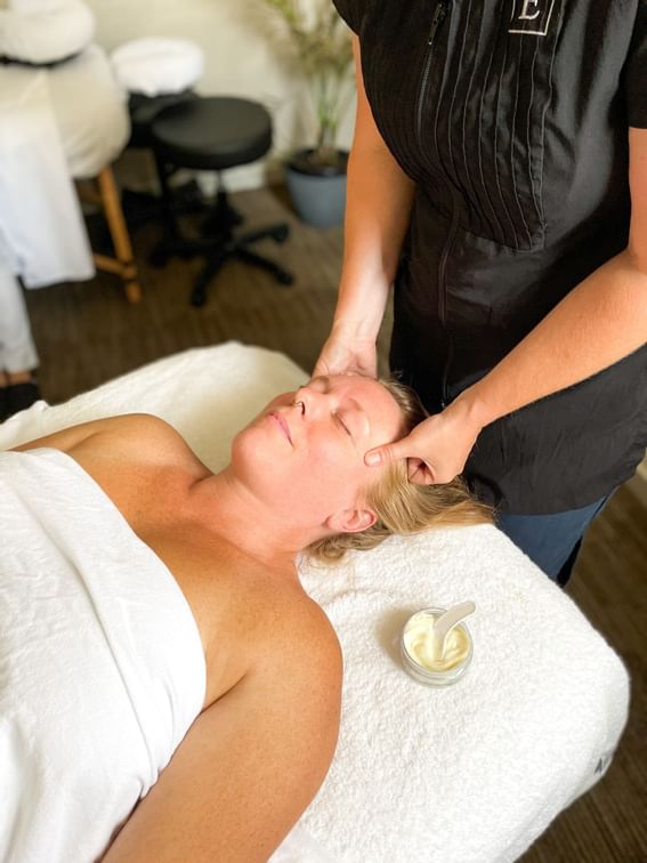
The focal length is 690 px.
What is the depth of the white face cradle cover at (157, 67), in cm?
275.4
